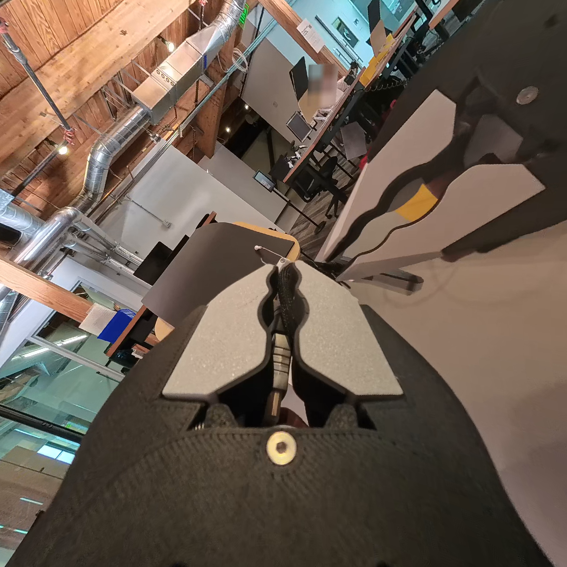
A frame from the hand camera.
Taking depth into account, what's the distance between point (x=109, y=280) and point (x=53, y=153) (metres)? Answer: I'd say 1.73m.
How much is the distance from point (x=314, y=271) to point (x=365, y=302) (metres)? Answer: Around 0.40m, point to point.
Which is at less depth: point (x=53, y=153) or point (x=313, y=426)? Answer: Point (x=313, y=426).
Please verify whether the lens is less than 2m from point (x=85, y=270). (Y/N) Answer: N
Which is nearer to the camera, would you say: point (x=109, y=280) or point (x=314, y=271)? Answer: Point (x=314, y=271) sits closer.
